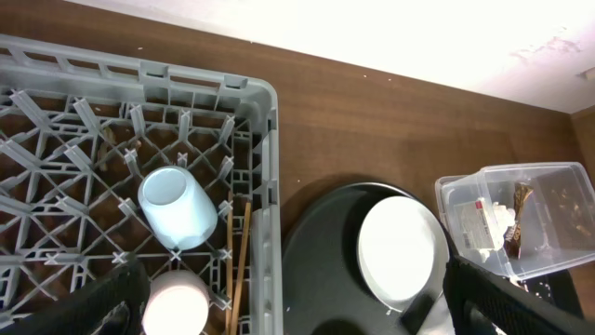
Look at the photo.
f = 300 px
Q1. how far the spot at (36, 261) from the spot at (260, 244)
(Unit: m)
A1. 0.246 m

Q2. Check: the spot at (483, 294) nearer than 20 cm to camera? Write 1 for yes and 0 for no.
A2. 1

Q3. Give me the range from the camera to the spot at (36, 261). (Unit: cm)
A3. 32.8 cm

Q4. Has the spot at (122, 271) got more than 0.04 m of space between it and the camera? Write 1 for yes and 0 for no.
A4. 1

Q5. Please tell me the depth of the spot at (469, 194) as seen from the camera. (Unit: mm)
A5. 530 mm

